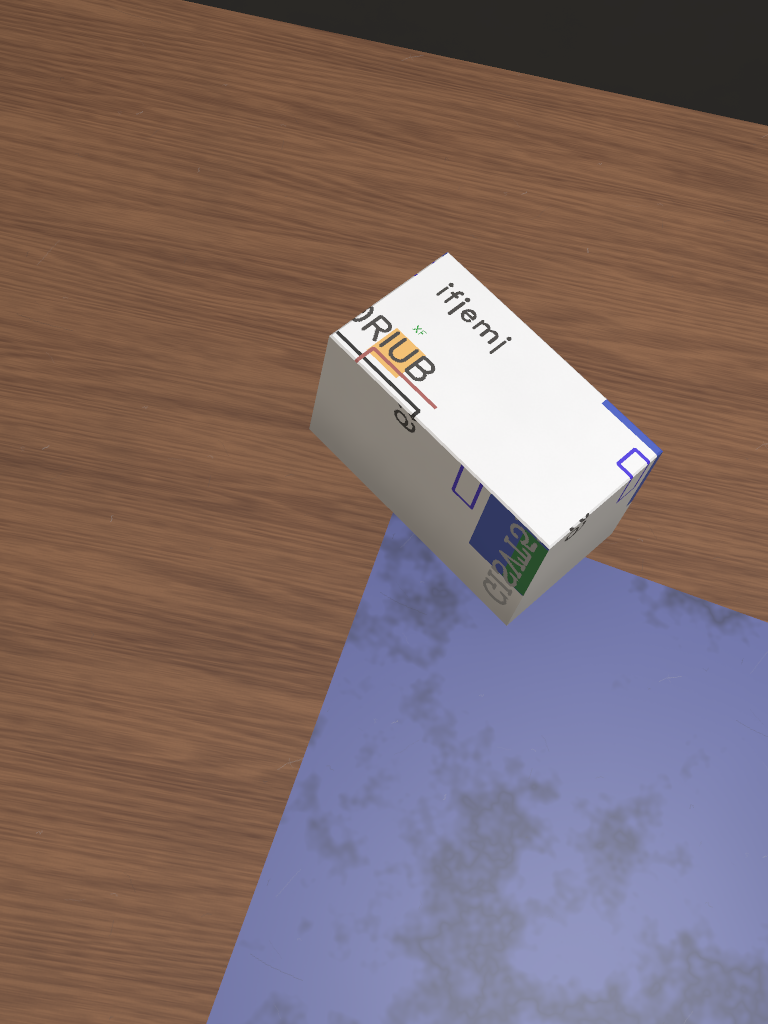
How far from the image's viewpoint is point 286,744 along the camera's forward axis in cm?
60.3

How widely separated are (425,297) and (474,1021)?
280mm

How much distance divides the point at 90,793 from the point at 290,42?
0.398 m

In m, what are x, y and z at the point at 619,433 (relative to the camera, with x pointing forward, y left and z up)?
(0.605, -0.093, 0.031)

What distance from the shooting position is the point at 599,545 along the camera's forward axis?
0.666 m

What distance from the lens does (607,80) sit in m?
1.036

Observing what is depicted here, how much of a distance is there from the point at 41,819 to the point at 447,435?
0.691ft

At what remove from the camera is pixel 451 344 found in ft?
2.010

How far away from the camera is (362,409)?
622 mm

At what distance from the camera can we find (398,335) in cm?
61.1

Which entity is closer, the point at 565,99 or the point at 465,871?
the point at 465,871

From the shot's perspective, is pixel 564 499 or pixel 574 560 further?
pixel 574 560

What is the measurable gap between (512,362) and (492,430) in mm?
34

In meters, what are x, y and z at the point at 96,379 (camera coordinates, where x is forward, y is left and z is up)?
(0.667, 0.125, 0.057)

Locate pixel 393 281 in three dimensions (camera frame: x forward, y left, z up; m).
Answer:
(0.715, -0.004, 0.107)

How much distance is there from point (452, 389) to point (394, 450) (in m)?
0.038

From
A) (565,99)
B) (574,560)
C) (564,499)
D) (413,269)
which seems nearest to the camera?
(564,499)

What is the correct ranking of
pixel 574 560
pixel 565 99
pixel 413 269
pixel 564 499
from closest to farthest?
pixel 564 499
pixel 574 560
pixel 413 269
pixel 565 99

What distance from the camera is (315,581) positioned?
2.092 ft

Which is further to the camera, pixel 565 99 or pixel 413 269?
pixel 565 99

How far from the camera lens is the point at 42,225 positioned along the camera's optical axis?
70.0 cm

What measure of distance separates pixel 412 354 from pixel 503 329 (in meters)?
0.041

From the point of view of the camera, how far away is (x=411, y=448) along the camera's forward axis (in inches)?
24.05
